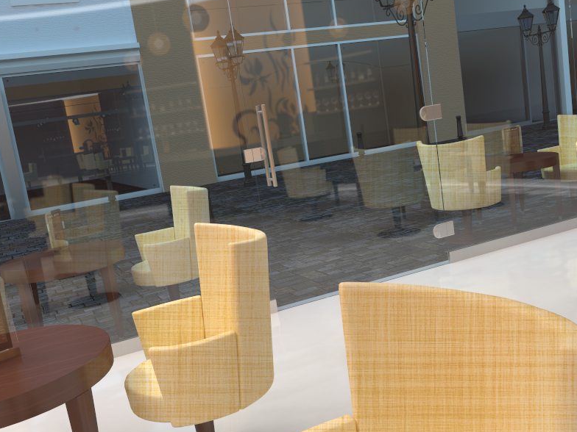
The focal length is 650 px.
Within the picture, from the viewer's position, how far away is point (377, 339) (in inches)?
64.4

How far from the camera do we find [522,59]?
574 cm

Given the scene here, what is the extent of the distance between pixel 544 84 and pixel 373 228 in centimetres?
218

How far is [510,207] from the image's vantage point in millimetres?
5815

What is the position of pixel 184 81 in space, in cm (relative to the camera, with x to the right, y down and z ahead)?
(-72, -92, 453)

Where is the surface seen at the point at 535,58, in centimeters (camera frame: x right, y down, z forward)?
(221, -141, 579)

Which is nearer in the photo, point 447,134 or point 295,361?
point 295,361

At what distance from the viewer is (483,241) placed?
5724 mm

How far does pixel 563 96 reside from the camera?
597 cm

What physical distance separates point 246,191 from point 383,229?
1228 mm

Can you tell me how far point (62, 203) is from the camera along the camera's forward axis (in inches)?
168

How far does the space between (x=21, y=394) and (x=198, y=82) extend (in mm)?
2845

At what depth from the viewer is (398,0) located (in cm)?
517

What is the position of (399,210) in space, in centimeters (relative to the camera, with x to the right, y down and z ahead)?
(91, -5, 533)

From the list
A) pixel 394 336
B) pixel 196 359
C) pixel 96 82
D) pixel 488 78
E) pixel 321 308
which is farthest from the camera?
pixel 488 78

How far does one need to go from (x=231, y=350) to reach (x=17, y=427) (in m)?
1.79

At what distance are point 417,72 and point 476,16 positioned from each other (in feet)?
2.53

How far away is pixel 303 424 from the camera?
310cm

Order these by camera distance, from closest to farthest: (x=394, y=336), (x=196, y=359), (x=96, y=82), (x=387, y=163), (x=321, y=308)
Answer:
(x=394, y=336), (x=196, y=359), (x=96, y=82), (x=321, y=308), (x=387, y=163)

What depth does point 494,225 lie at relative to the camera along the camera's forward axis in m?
5.75

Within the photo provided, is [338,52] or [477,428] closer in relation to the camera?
[477,428]

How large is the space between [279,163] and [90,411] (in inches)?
110

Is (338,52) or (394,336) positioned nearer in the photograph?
(394,336)
